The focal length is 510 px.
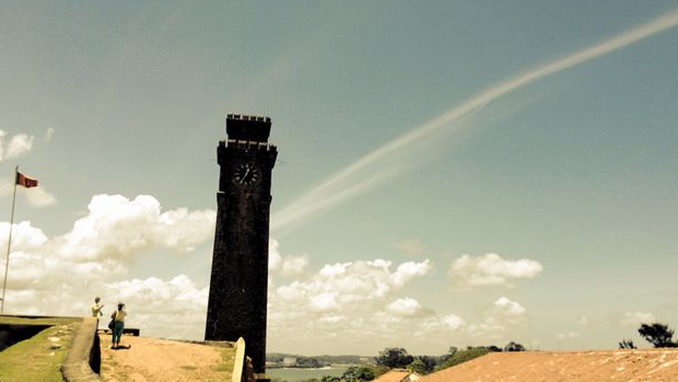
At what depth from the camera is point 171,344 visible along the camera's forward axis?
66.5ft

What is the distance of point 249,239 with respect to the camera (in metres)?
38.2

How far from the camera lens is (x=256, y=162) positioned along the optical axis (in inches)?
1575

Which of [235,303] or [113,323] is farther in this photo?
[235,303]

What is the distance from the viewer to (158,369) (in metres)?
16.6

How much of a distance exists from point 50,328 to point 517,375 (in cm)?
1872

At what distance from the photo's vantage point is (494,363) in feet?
88.8

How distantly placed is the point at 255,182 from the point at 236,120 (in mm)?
5455

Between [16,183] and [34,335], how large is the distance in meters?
11.7

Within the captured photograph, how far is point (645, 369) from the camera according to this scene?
16981mm

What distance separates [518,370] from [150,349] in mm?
16399

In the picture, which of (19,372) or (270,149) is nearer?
(19,372)

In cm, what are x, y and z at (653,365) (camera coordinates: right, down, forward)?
(1100, 607, 1707)

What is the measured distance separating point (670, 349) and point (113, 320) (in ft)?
65.1

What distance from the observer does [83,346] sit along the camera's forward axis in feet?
42.4

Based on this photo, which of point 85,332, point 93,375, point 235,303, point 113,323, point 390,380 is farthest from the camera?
point 390,380

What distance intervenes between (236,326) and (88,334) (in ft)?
73.6

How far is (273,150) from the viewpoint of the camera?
132 ft

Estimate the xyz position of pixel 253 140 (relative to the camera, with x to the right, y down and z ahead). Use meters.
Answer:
(-6.73, -3.99, 40.86)

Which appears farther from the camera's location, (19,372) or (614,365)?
(614,365)

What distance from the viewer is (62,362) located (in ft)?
35.5

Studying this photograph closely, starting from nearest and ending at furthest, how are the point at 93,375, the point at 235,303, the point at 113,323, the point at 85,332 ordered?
the point at 93,375
the point at 85,332
the point at 113,323
the point at 235,303

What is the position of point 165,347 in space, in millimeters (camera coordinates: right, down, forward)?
(-6491, 5889, 19529)
